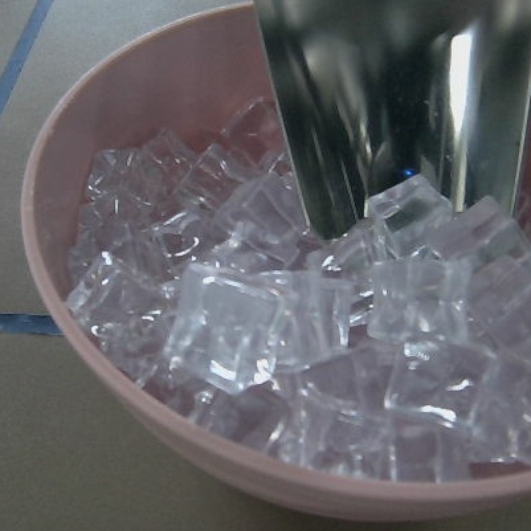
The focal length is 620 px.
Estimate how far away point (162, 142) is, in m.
0.235
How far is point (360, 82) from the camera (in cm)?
21.7
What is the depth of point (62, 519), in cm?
21.7
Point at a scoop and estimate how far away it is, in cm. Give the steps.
Location: (403, 57)
Endpoints: (276, 97), (530, 97)
Span in the image = 530 - 276 = 254 px
Physical span: about 8.7 cm
Depth = focal length * physical span / span in the image = 620 * 8.7 / 254 = 21.2 cm
